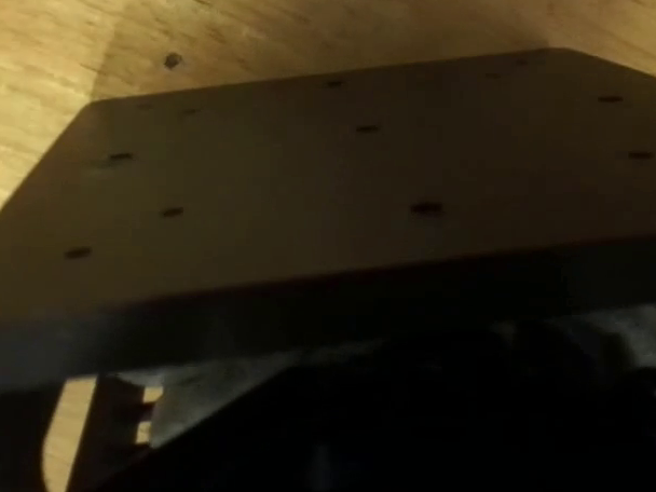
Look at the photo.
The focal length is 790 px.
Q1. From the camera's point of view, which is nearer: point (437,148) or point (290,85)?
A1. point (437,148)

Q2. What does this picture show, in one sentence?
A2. It shows a dimly lit close-up of a flat brownish panel dotted with small dark marks, set against light wood with black shapes below.

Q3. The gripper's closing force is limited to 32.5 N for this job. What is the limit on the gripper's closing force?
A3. 32.5 N

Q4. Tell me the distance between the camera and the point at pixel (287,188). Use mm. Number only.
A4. 131

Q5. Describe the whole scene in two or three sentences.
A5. A dark, flat panel with angled corners and several small dark holes or spots fills much of the view. Behind it is a pale wooden surface with visible grain, lit in warm yellow light. The lower part of the picture is mostly in deep shadow, with a few dark shapes and a greyish patch showing.

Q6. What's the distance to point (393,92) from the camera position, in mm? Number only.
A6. 193

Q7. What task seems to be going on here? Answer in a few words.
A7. Unclear; no obvious task is visible

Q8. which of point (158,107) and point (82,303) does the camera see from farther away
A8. point (158,107)

